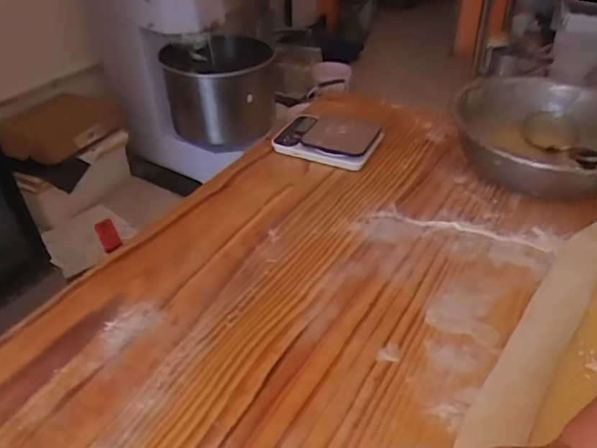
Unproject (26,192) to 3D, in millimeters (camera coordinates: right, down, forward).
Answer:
(-785, -93, 1510)

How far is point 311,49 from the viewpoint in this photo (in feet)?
4.614

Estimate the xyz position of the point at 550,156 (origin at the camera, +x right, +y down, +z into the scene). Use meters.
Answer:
(0.403, -0.109, 0.771)

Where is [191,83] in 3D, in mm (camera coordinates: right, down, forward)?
(-293, -386, 1397)

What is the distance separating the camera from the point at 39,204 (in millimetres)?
1530

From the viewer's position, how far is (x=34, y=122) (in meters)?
1.410

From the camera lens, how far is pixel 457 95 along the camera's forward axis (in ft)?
2.374

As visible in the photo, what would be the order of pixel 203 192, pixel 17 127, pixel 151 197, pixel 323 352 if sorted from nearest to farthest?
1. pixel 323 352
2. pixel 203 192
3. pixel 17 127
4. pixel 151 197

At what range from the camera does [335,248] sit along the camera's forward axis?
0.695 m

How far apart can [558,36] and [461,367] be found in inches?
47.37

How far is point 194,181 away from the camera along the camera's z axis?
5.322 ft

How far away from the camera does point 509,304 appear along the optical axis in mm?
600

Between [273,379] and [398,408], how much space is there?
0.463ft

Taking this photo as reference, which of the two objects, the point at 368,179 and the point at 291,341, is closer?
the point at 291,341

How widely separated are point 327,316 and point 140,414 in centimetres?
23.4

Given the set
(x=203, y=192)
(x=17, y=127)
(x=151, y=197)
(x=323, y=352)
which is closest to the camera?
(x=323, y=352)

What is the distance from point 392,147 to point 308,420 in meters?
0.457

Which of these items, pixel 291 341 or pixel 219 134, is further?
pixel 219 134

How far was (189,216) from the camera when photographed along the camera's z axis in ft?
2.444

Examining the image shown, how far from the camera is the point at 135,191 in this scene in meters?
1.615

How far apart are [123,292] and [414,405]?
1.302ft

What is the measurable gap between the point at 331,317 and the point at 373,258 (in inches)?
4.36
